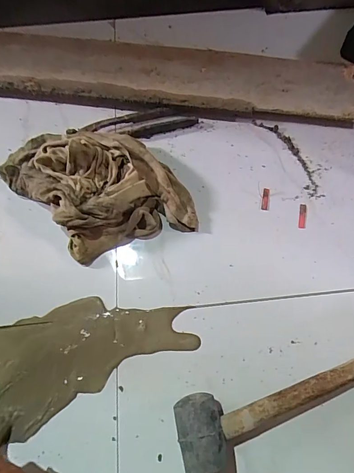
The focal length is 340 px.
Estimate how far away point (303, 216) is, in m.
0.544
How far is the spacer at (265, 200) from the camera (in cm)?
55.6
